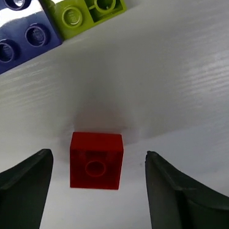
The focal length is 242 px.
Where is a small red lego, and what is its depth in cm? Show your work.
Location: (97, 160)
Edge pixels: (94, 189), (97, 133)
Size in pixels = √((97 − 94)² + (189 − 133)²) = 56 px
Physical size ≈ 3.6 cm
Depth = focal length × physical size / size in pixels = 242 × 3.6 / 56 = 15.6 cm
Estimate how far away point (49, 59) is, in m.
0.14
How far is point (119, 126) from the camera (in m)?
0.16
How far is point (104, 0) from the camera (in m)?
0.11
